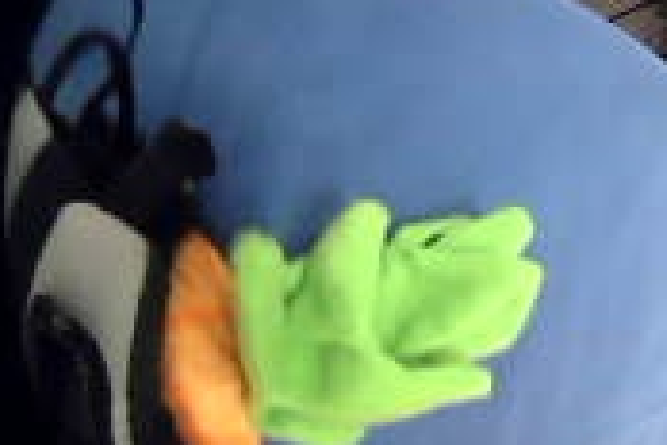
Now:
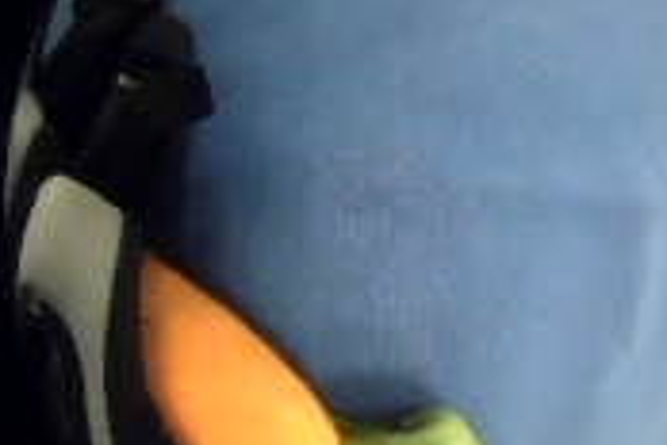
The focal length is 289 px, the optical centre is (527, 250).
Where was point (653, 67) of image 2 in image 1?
out of view
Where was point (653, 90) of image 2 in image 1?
out of view
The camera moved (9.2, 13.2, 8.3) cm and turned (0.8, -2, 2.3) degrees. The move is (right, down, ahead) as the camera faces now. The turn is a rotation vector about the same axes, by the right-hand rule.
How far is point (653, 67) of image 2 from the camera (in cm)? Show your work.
Match in image 1: out of view, so can't triangulate
Depth: about 8.9 cm
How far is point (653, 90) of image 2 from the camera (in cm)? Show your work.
Match in image 1: out of view, so can't triangulate
Depth: about 9.0 cm
